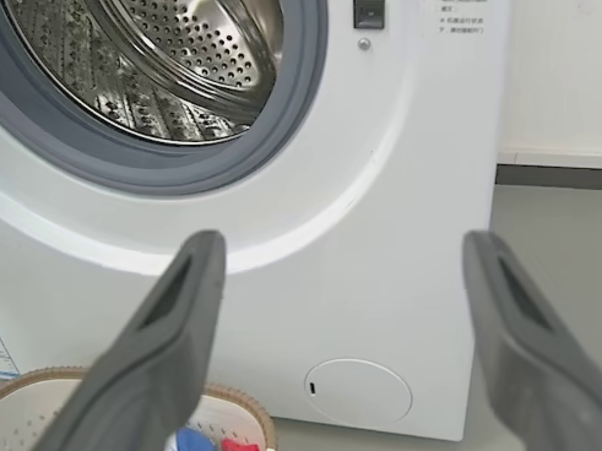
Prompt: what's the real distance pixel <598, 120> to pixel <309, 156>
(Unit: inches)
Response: About 28.0 inches.

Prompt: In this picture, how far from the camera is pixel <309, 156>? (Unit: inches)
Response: About 19.9 inches.

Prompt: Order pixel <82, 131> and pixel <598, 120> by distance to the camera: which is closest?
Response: Pixel <82, 131>.

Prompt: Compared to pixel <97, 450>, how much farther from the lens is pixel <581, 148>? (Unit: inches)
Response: About 37.9 inches.

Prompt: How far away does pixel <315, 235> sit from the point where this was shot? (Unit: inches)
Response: About 20.9 inches.

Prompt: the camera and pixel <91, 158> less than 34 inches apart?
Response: Yes.

